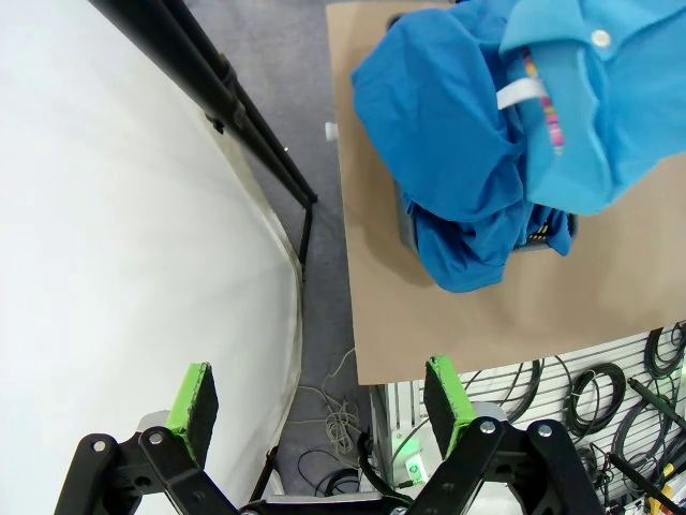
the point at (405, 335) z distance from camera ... 55.7 centimetres
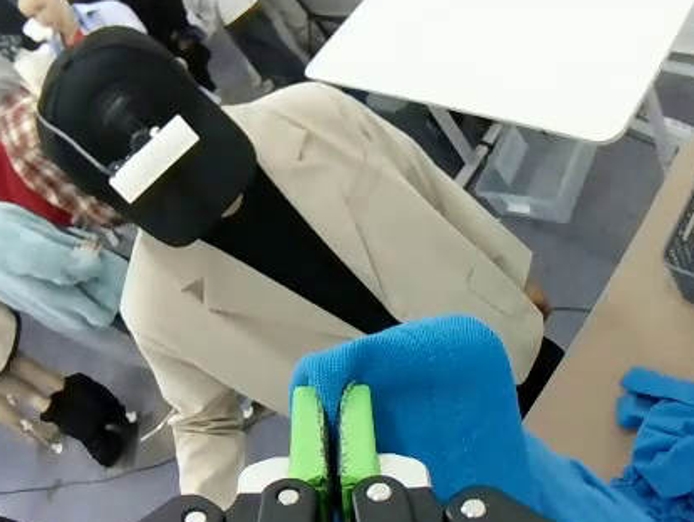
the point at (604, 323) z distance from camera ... 94.5 centimetres
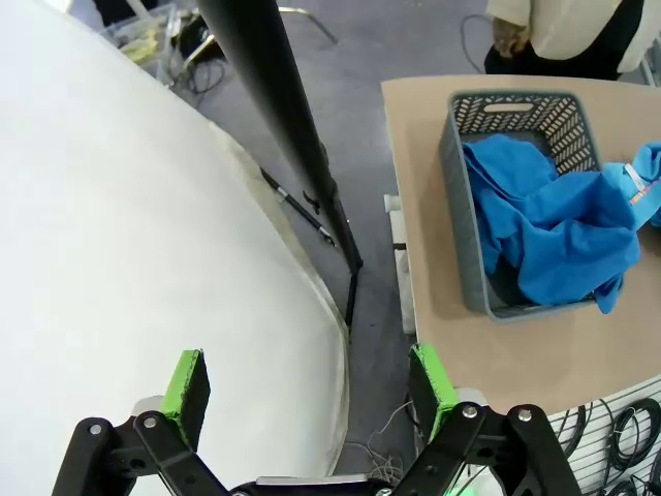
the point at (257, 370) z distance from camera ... 54.9 centimetres
